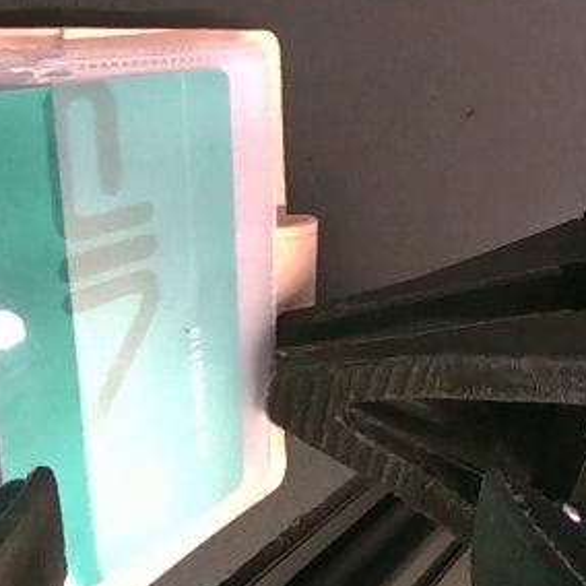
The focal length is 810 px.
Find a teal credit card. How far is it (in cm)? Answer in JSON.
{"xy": [100, 184], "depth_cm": 12.7}
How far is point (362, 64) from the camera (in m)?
0.206
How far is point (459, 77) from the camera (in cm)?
25.0
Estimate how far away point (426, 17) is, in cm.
23.1
